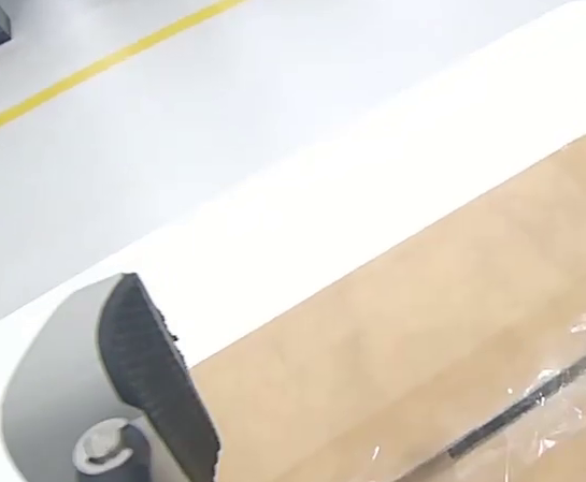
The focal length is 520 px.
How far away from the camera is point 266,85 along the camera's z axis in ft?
5.940

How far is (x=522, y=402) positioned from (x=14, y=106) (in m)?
2.376

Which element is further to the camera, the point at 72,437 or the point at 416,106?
the point at 416,106

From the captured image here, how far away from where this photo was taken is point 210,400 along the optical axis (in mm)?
286

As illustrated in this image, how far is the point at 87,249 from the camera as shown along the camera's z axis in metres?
1.608

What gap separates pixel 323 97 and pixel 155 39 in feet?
2.863

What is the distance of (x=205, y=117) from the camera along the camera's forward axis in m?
1.804

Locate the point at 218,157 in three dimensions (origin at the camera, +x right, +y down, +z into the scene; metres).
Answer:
(-0.215, -0.250, 1.666)

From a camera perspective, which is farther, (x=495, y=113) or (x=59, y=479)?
(x=495, y=113)

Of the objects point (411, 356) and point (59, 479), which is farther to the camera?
point (411, 356)

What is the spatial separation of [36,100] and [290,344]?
2216mm

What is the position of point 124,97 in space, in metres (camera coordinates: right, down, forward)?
(-0.582, -0.503, 2.029)

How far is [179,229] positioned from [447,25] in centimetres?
145.0

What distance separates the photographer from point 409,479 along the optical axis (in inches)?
8.60

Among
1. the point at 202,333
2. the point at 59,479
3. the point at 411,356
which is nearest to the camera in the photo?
the point at 59,479

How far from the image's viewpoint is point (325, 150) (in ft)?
2.019

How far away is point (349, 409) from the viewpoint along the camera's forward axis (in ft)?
0.821

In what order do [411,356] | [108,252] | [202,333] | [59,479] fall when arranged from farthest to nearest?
[108,252] → [202,333] → [411,356] → [59,479]

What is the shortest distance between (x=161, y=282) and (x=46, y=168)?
4.970ft

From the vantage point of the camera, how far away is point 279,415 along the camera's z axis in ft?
0.865

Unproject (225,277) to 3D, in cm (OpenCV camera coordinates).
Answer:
(-6.7, 3.8, 55.0)

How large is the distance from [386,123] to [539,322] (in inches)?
16.19

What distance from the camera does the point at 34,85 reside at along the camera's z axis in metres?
2.278
